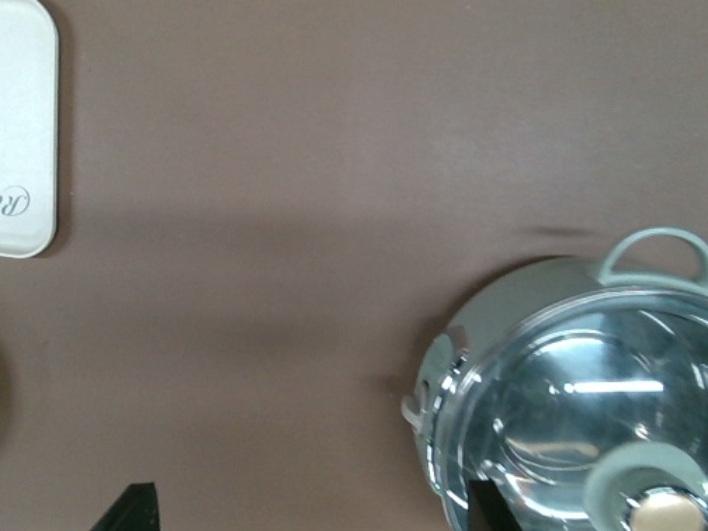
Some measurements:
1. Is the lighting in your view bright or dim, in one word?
Dim
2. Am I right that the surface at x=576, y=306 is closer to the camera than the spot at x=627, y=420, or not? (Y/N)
Y
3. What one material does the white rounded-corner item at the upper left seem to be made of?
Plastic
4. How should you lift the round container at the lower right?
By its looped handle, keeping it level
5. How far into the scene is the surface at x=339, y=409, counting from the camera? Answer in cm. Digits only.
48.7
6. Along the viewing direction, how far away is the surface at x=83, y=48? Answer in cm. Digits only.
46.1
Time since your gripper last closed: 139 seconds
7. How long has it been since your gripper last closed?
139 seconds
